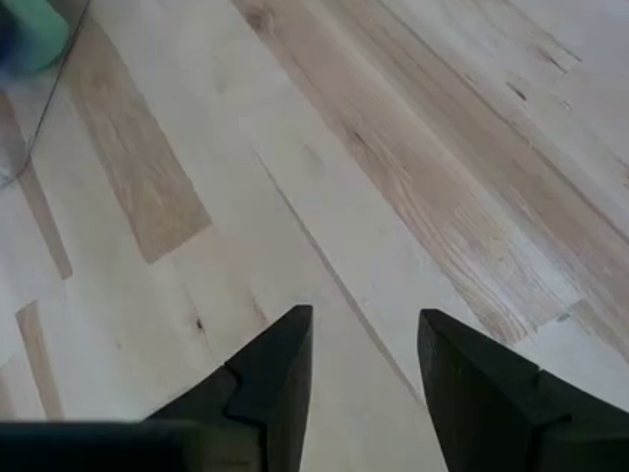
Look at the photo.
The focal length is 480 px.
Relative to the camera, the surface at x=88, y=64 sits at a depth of 36.0 cm.
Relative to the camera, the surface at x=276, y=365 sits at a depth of 7.5 cm.
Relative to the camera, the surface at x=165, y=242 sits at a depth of 28.6 cm.
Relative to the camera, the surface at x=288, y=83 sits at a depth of 30.6 cm.
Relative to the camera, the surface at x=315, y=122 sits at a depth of 28.9 cm.
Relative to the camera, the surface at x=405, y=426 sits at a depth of 21.7 cm.
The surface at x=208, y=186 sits 29.2 cm from the camera.
